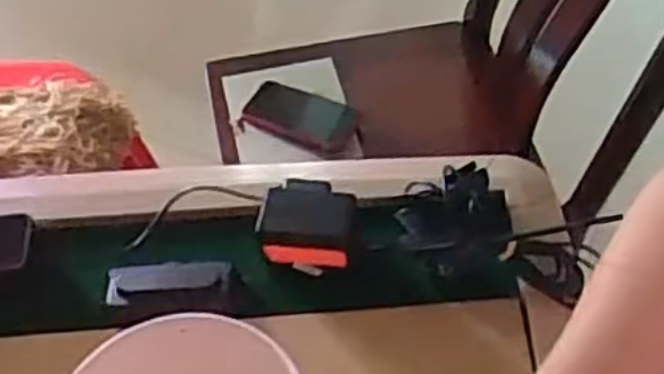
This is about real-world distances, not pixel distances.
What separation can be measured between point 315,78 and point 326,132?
0.086 m

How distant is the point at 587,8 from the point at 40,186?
2.066 ft

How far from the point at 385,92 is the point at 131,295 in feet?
2.060

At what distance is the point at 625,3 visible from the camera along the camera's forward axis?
1.005 metres

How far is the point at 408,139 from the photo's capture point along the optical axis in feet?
4.094

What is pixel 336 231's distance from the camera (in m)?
0.725

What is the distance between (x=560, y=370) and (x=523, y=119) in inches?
31.68

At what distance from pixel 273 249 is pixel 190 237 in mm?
80

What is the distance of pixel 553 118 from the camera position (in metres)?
1.139

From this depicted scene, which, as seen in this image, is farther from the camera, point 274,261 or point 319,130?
point 319,130

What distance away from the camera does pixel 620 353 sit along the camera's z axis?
415 mm

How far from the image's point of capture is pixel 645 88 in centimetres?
93.7

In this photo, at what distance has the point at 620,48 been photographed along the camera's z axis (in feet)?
3.433

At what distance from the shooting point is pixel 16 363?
2.384 feet

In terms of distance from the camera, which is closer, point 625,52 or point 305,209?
point 305,209

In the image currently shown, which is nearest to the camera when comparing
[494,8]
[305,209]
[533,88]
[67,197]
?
[305,209]

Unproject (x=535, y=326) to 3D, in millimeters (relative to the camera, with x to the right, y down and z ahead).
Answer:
(162, 112, 720)

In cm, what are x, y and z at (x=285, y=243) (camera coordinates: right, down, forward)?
(-3.7, 4.5, 72.9)

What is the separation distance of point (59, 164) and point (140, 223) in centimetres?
23.9

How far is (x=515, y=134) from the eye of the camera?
3.948 feet

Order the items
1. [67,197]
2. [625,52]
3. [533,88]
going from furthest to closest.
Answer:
1. [533,88]
2. [625,52]
3. [67,197]

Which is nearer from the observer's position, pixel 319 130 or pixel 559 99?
pixel 559 99

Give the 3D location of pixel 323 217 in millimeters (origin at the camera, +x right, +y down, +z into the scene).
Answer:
(-6, 24, 725)
